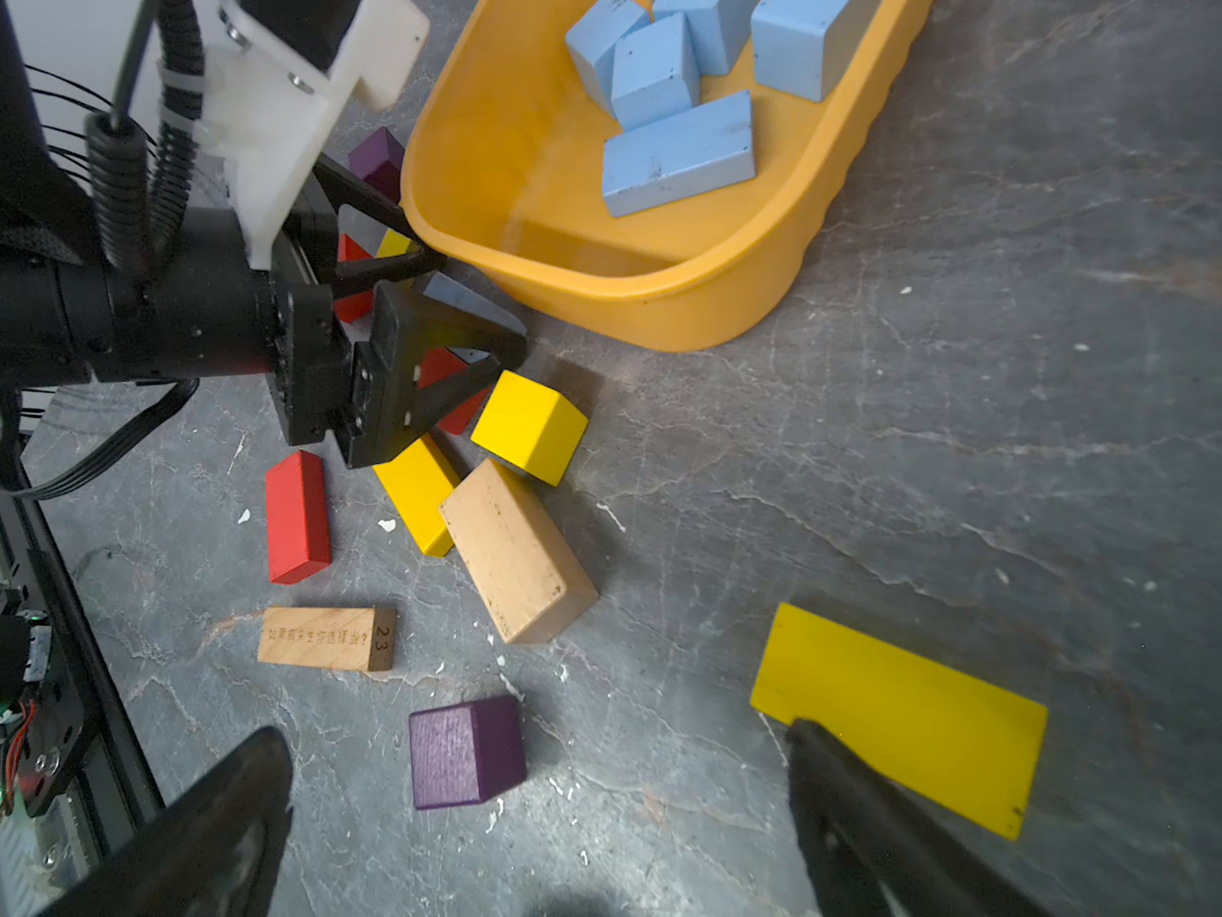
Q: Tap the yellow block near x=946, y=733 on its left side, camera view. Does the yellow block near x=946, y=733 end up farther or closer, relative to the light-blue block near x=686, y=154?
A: farther
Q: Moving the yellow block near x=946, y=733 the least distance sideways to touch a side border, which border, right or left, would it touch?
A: right
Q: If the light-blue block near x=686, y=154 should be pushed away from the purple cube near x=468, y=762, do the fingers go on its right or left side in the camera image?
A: left
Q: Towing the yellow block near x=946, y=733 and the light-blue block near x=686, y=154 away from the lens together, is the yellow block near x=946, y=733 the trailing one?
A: yes
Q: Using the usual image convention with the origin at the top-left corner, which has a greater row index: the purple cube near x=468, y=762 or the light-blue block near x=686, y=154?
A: the purple cube
